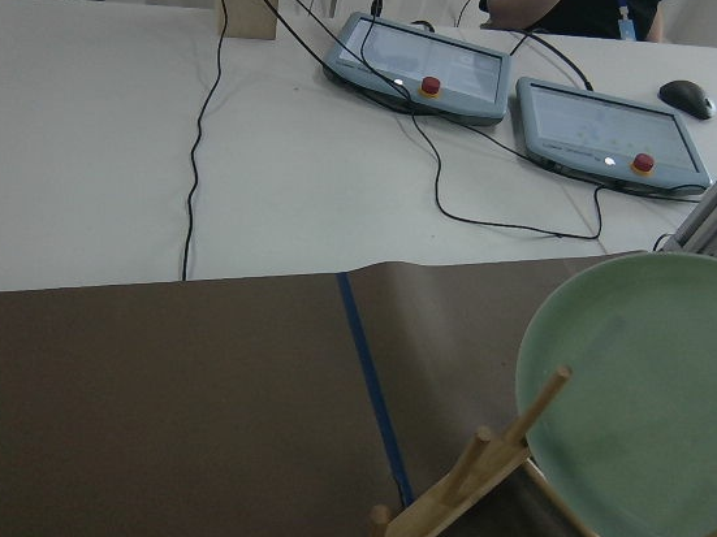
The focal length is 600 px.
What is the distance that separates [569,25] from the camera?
1.418 metres

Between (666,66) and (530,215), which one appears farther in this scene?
(666,66)

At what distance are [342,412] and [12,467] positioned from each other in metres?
0.225

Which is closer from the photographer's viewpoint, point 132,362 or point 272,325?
point 132,362

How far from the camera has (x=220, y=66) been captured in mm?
923

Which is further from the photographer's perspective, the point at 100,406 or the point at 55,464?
the point at 100,406

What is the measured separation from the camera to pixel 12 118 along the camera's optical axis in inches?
30.15

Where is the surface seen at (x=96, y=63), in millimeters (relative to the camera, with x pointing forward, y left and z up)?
(871, 374, 295)

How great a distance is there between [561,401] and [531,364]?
0.116 ft

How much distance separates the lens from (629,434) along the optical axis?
1.218 ft

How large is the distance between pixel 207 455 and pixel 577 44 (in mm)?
1125

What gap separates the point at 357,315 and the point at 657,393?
25.1 cm

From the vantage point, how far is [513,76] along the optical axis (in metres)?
1.077

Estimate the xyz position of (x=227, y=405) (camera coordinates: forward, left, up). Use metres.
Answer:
(0.457, 0.098, -0.102)

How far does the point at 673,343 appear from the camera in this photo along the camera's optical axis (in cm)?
36.3

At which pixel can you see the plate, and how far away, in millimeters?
[674,414], 362 millimeters

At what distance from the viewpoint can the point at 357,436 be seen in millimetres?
458

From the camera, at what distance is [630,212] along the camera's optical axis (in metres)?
0.874
